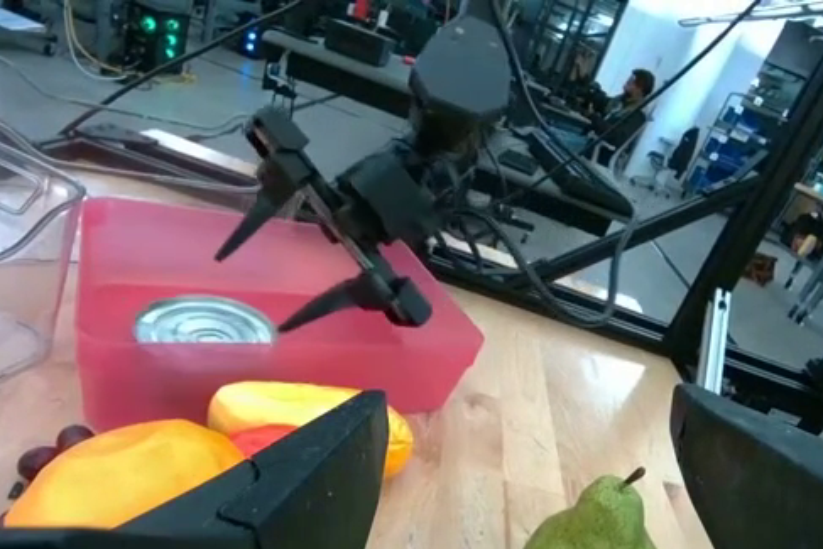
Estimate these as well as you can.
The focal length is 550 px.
sideways alignment to the can near column 186, row 320: left by 7.9 in
jaw tips to the can near column 186, row 320 forward along the gripper's axis: 9.2 in
